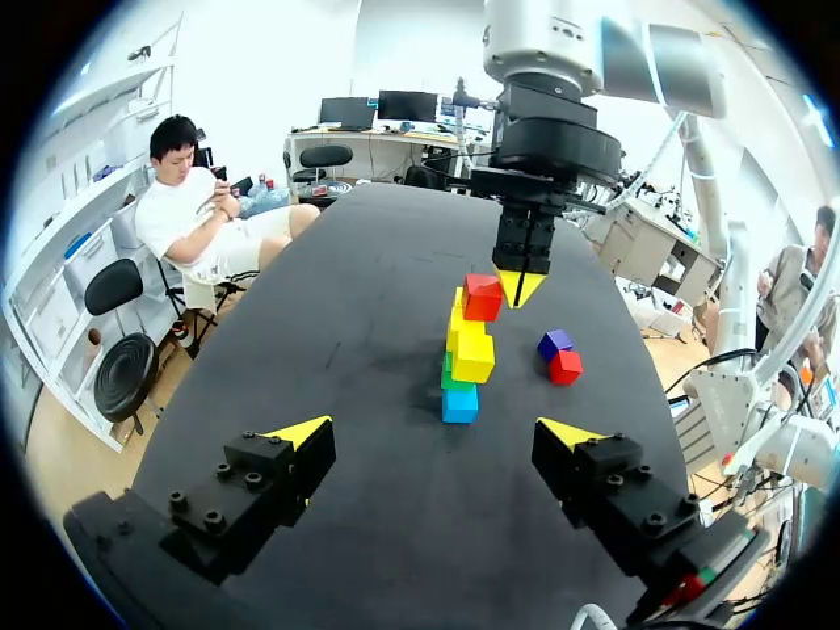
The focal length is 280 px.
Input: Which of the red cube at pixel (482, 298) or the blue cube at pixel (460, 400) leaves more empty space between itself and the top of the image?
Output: the blue cube
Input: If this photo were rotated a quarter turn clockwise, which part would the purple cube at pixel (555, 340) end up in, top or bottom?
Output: bottom
